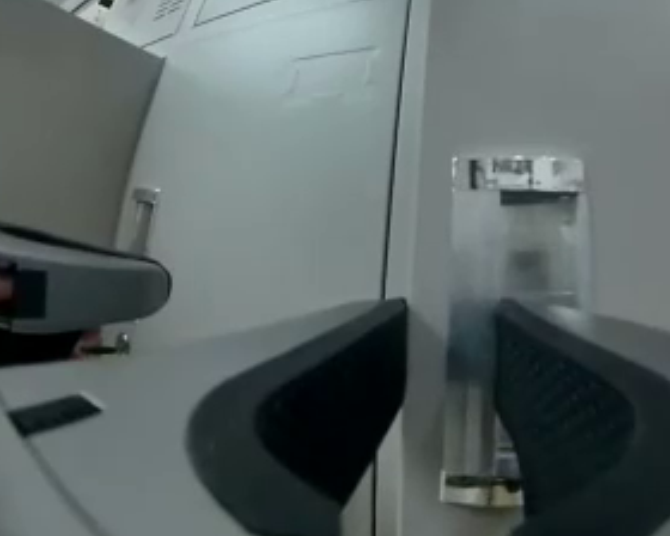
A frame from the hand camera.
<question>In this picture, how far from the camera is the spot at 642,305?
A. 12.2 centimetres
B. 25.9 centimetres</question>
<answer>A. 12.2 centimetres</answer>
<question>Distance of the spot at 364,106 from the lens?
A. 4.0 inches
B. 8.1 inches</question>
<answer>B. 8.1 inches</answer>
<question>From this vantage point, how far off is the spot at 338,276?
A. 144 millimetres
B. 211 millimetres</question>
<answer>B. 211 millimetres</answer>
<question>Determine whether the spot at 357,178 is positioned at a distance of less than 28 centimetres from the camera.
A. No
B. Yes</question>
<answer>B. Yes</answer>
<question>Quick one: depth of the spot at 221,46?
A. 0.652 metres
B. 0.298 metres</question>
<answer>B. 0.298 metres</answer>
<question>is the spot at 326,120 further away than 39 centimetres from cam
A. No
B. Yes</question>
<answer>A. No</answer>
